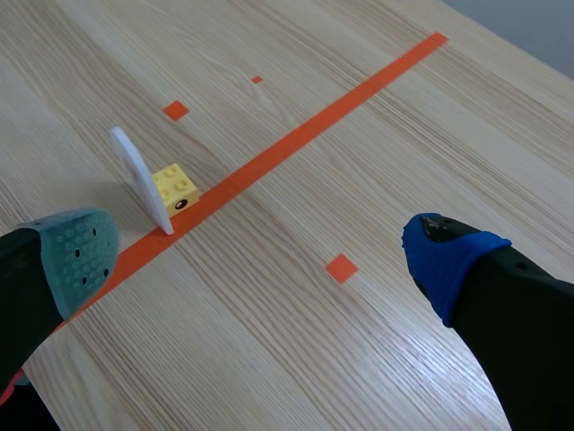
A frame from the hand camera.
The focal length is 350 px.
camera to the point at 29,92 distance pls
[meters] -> About 0.329 m
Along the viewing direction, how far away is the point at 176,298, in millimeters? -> About 257 mm
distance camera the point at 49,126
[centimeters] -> About 31.4 cm
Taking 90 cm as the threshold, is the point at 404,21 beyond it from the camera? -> No
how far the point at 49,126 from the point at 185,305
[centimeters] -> About 21.2 cm
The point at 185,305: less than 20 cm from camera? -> No
